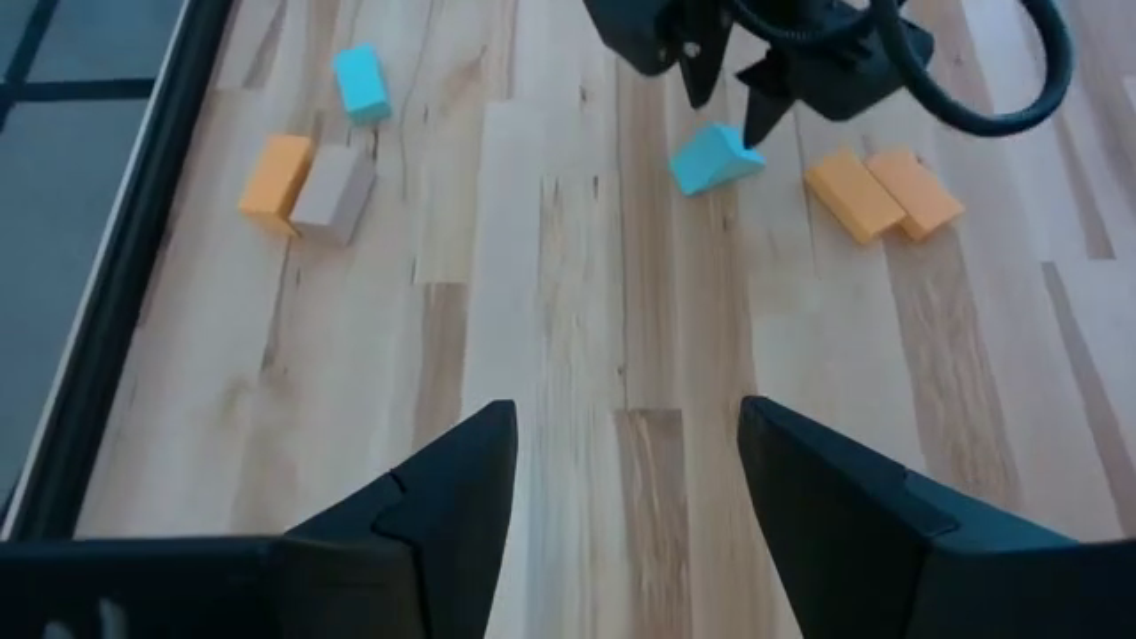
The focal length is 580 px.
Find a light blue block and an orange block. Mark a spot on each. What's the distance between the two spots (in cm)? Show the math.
Light blue block: pixel (716, 158), depth ≈ 36.9 cm
Orange block: pixel (842, 183), depth ≈ 36.3 cm
Offset in the image plane ≈ 8.1 cm
Depth offset = 36.9 − 36.3 = 0.6 cm
Distance = √(offset in the image plane² + depth offset²) = √(8.1² + 0.6²) = 8.1 cm
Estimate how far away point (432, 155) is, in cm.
41.4
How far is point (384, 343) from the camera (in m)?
0.365
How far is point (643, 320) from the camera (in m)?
0.357
